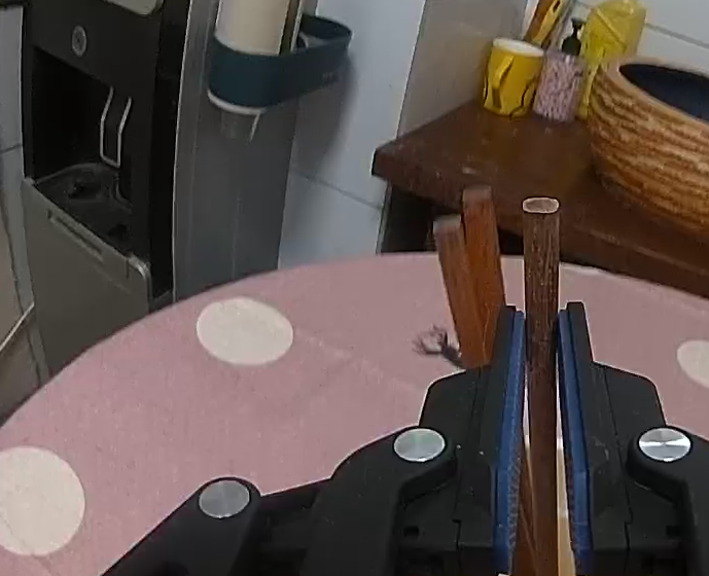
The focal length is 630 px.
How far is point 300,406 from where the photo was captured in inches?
15.96

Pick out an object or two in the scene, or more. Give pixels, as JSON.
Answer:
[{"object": "water dispenser", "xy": [161, 91]}]

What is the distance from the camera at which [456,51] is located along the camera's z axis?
84.3cm

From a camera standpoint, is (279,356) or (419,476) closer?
(419,476)

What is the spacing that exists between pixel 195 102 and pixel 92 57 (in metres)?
0.144

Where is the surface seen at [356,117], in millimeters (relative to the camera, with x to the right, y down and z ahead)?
(-1, -228, 837)

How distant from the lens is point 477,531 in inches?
2.85

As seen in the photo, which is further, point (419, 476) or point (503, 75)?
point (503, 75)

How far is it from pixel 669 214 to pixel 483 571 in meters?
0.688

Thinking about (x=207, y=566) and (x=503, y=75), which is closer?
(x=207, y=566)

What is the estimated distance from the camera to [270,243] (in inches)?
39.04

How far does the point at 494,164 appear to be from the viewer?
0.772m

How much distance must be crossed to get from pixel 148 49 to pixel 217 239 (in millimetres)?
307

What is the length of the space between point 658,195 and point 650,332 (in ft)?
0.733

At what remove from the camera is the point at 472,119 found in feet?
2.959

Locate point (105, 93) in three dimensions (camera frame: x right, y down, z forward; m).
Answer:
(-0.346, -0.235, 0.774)

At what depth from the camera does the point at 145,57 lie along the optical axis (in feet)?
2.014

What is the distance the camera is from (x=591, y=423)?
85 mm
